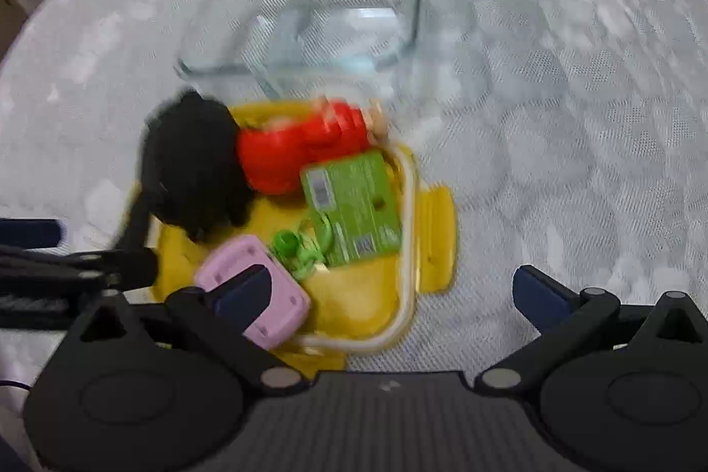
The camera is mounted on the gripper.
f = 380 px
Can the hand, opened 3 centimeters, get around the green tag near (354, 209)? nope
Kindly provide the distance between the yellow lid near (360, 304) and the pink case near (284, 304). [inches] Somewhere around 1.8 inches.
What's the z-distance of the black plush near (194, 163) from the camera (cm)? I'd estimate 18.8 centimeters.
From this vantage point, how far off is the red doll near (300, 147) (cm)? Somewhere near 20.7 centimeters.
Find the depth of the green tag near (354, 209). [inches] The depth is 8.5 inches.
